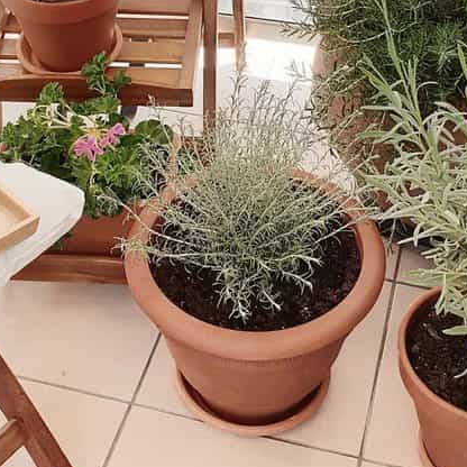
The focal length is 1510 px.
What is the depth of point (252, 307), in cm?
176.0
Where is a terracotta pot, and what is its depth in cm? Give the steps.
Location: (258, 357)
Edges: (175, 357), (373, 305)
Size in pixels = √((373 - 175)² + (357 - 305)²) = 205 px
Real size ≈ 23.6 cm
Distance = focal length × real size / size in pixels = 1510 × 23.6 / 205 = 173.8 cm
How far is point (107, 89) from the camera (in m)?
1.98
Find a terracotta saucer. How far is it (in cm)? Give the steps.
Location: (249, 428)
Edges: (185, 405), (313, 414)
Size in pixels = √((313 - 185)² + (414 - 405)²) = 128 px
Real size ≈ 15.8 cm
Distance = focal length × real size / size in pixels = 1510 × 15.8 / 128 = 186.4 cm
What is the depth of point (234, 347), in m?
1.70
